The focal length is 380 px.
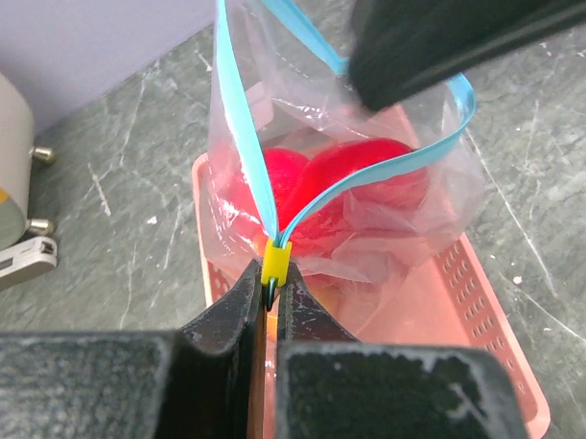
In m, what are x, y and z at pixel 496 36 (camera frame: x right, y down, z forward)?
(0.047, -0.042, 0.086)

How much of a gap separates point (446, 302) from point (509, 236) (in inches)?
3.63

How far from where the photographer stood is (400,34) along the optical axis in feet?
0.33

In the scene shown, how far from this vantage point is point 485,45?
0.288 ft

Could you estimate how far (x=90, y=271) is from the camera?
444mm

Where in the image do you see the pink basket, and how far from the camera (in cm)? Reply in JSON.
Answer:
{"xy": [485, 317], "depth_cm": 27.4}

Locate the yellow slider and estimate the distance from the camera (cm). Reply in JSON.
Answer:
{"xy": [275, 263], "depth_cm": 11.9}

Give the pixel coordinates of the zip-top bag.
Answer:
(351, 212)

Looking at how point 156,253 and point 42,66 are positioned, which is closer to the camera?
point 156,253

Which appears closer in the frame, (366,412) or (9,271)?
(366,412)

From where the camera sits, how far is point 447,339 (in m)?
0.33

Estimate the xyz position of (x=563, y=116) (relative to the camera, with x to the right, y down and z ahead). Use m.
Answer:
(0.291, -0.111, 0.401)

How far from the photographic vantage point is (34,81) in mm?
527

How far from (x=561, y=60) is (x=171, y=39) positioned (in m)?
0.54

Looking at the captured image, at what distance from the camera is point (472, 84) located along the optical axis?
446 mm

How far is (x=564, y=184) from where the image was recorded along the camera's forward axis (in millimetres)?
368

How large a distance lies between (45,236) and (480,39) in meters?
0.53

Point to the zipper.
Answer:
(238,116)

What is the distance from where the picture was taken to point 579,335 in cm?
30.9

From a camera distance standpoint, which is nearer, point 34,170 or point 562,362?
point 562,362

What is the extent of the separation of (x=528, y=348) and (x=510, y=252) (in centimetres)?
8.7
